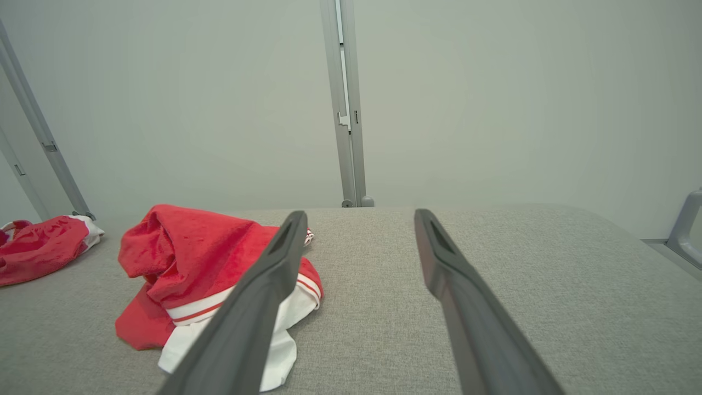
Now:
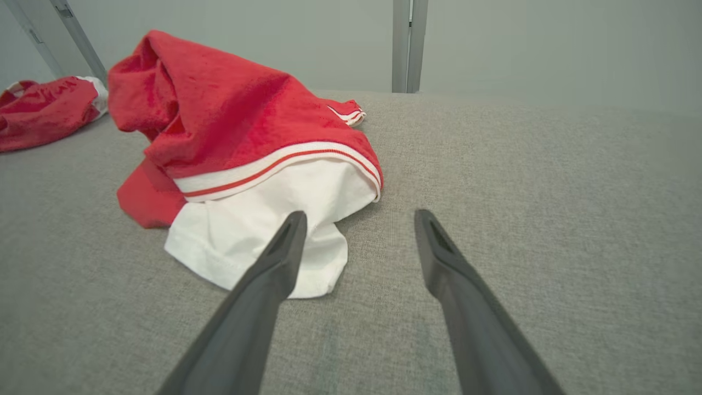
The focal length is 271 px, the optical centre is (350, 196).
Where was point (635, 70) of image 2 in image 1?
[523, 167]
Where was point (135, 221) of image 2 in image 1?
[128, 345]
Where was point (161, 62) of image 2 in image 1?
[164, 229]
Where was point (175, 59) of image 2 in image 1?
[174, 226]
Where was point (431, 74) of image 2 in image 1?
[373, 183]
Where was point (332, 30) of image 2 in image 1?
[290, 156]
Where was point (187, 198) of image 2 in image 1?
[176, 323]
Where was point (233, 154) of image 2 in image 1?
[211, 285]
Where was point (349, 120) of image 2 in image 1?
hidden
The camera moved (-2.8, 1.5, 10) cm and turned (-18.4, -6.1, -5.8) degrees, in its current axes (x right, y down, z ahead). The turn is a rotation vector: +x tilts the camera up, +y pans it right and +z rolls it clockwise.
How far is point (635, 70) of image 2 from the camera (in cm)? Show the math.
Same point in image 1: (523, 167)
Lens distortion: too large to triangulate
Depth by eye: about 54.0 cm
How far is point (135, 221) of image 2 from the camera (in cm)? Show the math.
Same point in image 1: (128, 345)
Lens distortion: too large to triangulate
Depth by eye: about 21.1 cm
